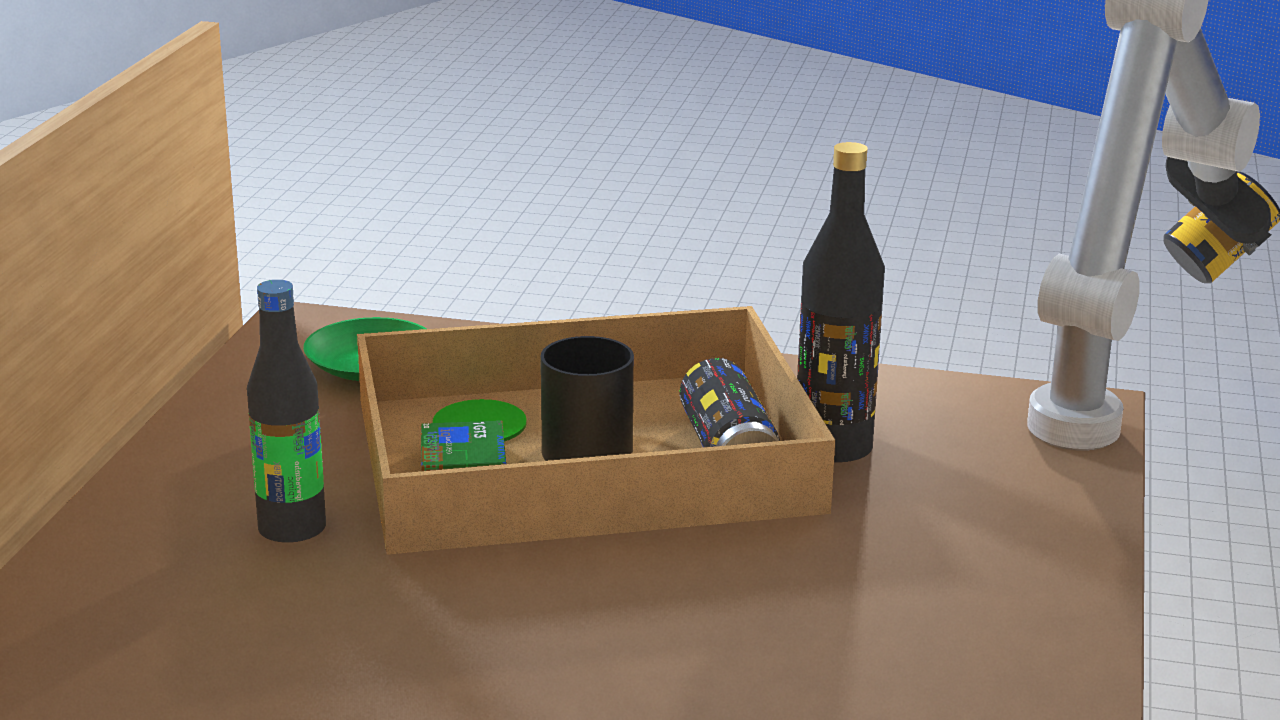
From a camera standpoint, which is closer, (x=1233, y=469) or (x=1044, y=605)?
(x=1044, y=605)

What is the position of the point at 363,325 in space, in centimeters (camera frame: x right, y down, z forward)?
(-29.2, -3.6, 213.4)

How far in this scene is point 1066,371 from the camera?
75.88 inches

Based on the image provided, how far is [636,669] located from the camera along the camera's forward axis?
1.59m

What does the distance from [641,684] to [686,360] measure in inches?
21.58

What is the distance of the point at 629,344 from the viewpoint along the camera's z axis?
6.692 feet

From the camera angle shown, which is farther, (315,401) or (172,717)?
(315,401)

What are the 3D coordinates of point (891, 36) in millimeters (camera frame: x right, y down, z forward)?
(643, -828, 5162)

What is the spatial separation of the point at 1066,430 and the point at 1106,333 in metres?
0.10

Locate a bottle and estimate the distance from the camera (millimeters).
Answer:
[843,312], 1845 millimeters

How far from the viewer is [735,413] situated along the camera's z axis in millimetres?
1848

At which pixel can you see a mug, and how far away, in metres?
[586, 398], 1.847 metres

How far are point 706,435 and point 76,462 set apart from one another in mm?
602

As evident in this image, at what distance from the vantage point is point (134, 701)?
5.079ft

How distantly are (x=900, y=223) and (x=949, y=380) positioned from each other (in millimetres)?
2151

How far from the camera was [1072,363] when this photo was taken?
6.298 ft

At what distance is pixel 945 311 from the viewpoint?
3787 millimetres

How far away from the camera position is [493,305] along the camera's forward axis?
378.9cm

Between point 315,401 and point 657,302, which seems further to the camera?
point 657,302
